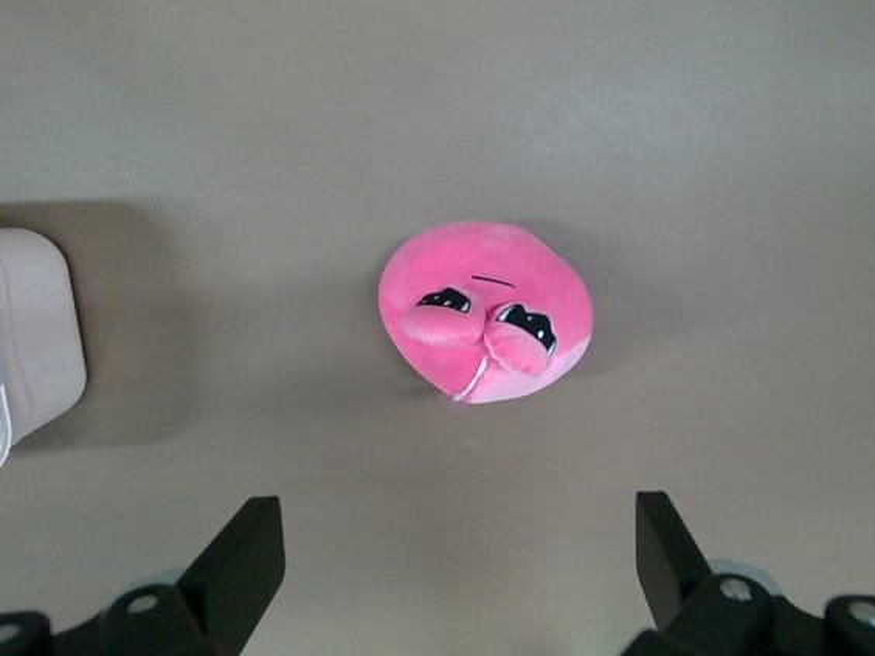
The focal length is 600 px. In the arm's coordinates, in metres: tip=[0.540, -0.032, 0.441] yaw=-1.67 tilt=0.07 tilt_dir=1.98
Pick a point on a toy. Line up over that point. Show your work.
Toy: at (487, 314)
Going straight down, the gripper lands at: (505, 311)
Gap right in the picture: about -0.014 m
Gap up in the picture: about -0.004 m
Picture right, in the arm's axes = (cos(yaw), sin(yaw)) = (cos(-1.67), sin(-1.67)) = (-0.099, -0.995)
Picture up, in the arm's axes = (-sin(yaw), cos(yaw)) = (0.995, -0.099)
Move = gap right * picture right + gap up * picture up = -0.014 * (-0.099, -0.995) + (-0.004) * (0.995, -0.099) = (-0.003, 0.014) m
Target = tip + move = (0.540, -0.032) + (-0.003, 0.014) = (0.537, -0.018) m
Length of the move = sqrt((-0.003)^2 + 0.014^2) = 0.014 m
Lined up before the move (within 0.02 m)? 0.014 < 0.02, so yes
